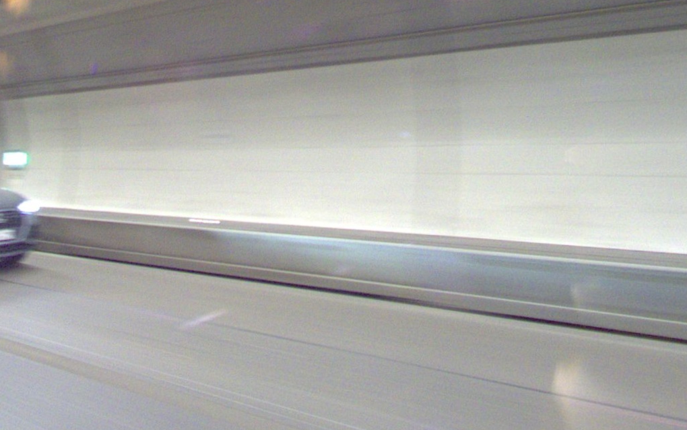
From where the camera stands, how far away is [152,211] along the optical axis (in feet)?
48.9

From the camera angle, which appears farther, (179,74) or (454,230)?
(179,74)

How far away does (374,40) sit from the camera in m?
11.8

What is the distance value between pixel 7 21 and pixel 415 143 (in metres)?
10.5

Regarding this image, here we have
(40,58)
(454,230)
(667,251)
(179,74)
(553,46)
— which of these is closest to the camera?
(667,251)

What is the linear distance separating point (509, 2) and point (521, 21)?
1.11 feet

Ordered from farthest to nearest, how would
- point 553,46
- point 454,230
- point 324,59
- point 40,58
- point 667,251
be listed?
point 40,58, point 324,59, point 454,230, point 553,46, point 667,251

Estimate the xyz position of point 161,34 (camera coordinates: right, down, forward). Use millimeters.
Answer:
(-3855, -3754, 13788)

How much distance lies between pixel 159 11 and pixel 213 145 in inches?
118

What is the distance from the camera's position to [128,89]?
49.6 feet

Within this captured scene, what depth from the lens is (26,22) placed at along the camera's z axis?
49.7ft

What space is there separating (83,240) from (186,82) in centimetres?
594

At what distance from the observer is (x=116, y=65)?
49.0ft

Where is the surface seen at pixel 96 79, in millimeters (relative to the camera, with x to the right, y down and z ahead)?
(-5975, -3172, 15463)

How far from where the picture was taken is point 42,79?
16.3 metres

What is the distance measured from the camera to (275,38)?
12655 mm

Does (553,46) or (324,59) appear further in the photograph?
(324,59)

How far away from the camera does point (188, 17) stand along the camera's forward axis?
43.2 feet

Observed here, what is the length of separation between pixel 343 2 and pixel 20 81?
10.2 meters

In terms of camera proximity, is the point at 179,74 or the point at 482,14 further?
the point at 179,74

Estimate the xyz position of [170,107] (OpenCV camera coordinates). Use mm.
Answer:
(-3860, -2326, 14637)

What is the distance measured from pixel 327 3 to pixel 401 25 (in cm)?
138

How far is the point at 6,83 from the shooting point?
17298mm
